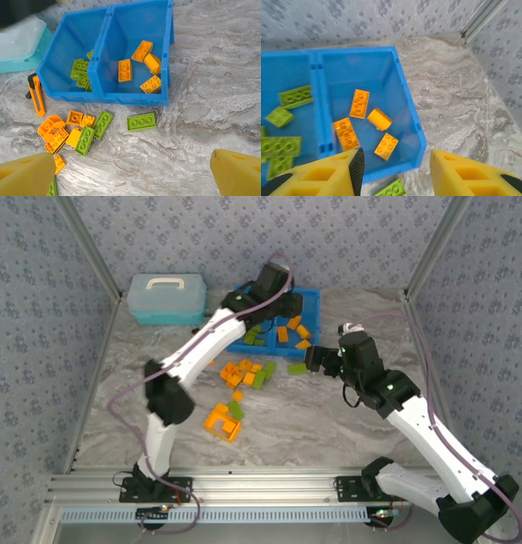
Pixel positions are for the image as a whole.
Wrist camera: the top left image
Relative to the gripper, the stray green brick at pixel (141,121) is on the right.
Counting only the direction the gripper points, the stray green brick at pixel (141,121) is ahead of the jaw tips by 23.2 cm.
